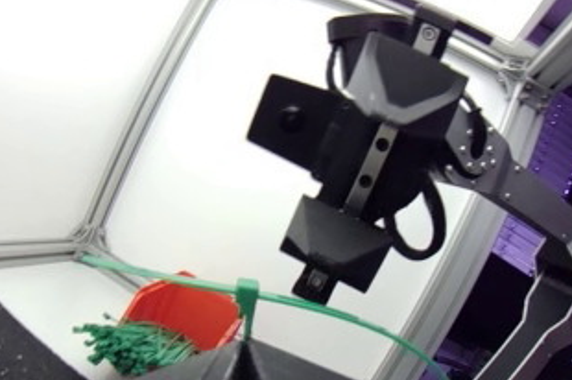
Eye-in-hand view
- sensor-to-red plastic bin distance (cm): 72.9
